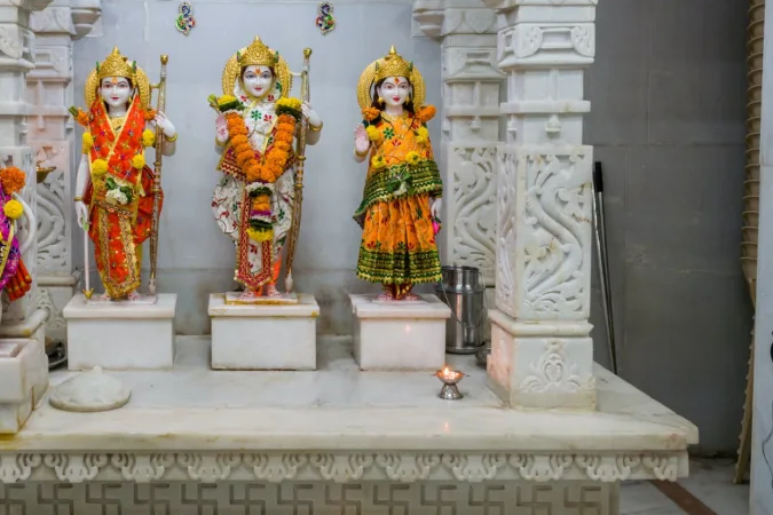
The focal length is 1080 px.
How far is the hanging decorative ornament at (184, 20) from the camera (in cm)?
584.4
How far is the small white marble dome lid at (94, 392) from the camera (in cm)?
435.9
